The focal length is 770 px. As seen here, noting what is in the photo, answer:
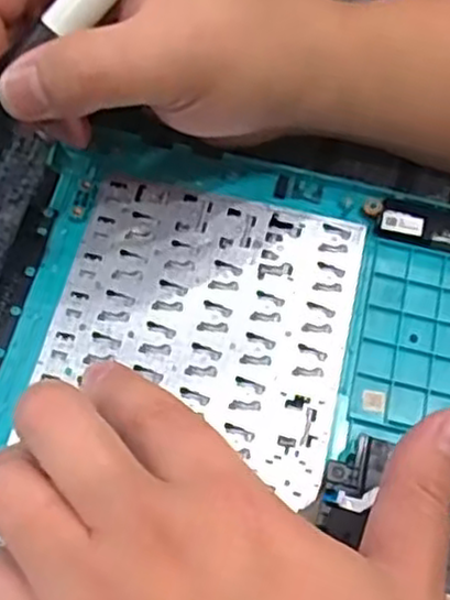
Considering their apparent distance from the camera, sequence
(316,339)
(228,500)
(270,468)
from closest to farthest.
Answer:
(228,500)
(270,468)
(316,339)

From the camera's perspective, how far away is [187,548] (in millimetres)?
187

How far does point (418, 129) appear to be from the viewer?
1.020 ft

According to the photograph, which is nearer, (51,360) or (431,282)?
(51,360)

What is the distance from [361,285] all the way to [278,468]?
0.08m

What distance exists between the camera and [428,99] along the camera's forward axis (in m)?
0.30

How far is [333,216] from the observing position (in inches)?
12.87

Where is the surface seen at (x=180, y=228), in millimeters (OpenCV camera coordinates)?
(-18, -28, 316)

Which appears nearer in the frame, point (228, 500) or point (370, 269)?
point (228, 500)

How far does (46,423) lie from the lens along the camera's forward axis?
20.6 cm

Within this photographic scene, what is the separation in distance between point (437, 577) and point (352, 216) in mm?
163

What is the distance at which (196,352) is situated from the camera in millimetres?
289

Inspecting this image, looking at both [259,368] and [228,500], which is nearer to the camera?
[228,500]

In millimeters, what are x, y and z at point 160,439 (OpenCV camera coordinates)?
(-19, 42, 226)

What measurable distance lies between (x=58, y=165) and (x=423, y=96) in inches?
5.82

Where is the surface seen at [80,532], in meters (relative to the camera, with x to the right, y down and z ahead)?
(-0.037, 0.060, 0.193)

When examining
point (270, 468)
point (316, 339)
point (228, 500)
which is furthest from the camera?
point (316, 339)

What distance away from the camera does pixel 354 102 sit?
304 millimetres

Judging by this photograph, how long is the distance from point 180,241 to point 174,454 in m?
0.12

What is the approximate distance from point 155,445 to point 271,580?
2.31 inches

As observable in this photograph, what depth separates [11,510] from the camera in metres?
0.20

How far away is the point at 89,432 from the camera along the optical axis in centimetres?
20.6

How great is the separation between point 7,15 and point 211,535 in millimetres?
183
